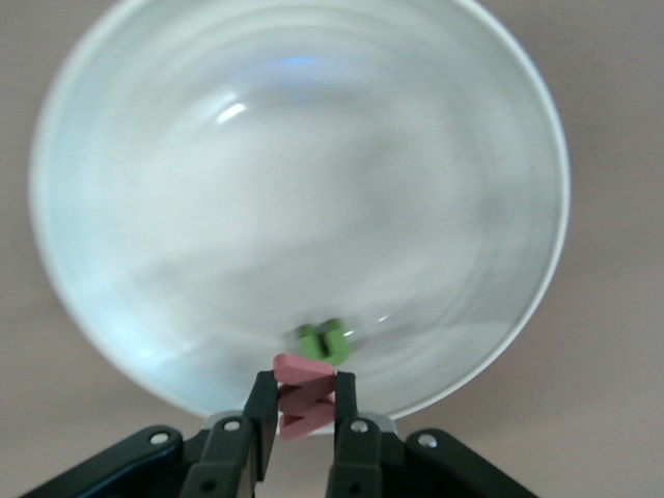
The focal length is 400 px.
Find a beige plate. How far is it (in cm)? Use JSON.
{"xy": [156, 208], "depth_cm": 16.5}
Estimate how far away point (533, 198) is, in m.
0.155
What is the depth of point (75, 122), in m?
0.134
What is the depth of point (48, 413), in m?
0.220
